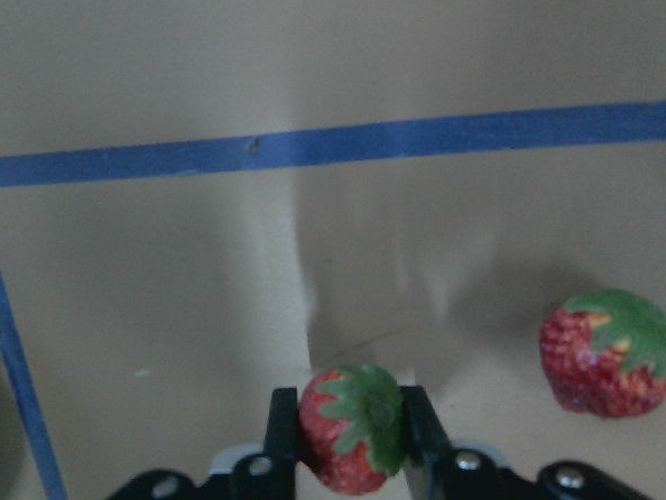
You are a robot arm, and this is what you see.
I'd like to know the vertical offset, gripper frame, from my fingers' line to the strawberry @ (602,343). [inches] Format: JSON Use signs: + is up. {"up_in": 1.4}
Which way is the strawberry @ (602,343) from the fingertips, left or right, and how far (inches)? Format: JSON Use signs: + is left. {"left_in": -2.3}
